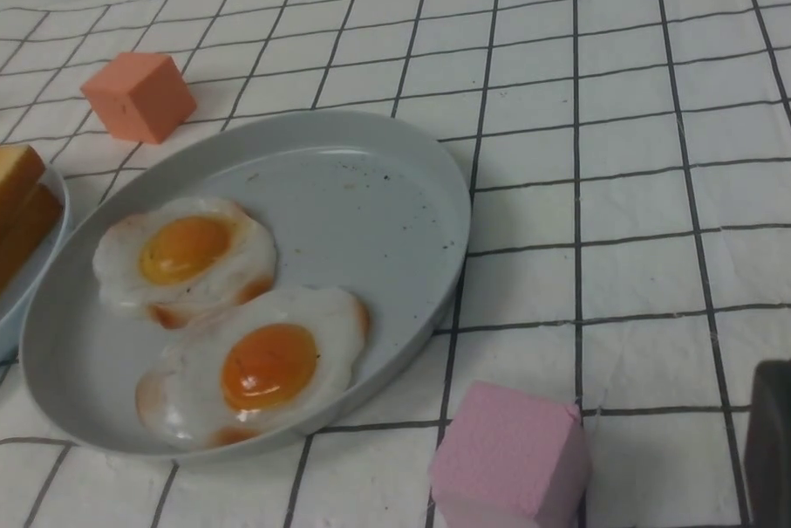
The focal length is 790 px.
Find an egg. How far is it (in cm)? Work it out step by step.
Location: (254, 369)
Endpoints: (138, 414), (368, 323)
Apparent span = sqrt((368 - 138)**2 + (414 - 323)**2) = 247 px
True span ~ 9.1 cm
Distance = focal length * true span / apparent span = 790 * 9.1 / 247 = 29.1 cm
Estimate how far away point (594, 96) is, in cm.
39.3
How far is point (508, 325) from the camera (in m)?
0.299
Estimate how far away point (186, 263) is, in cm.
34.5
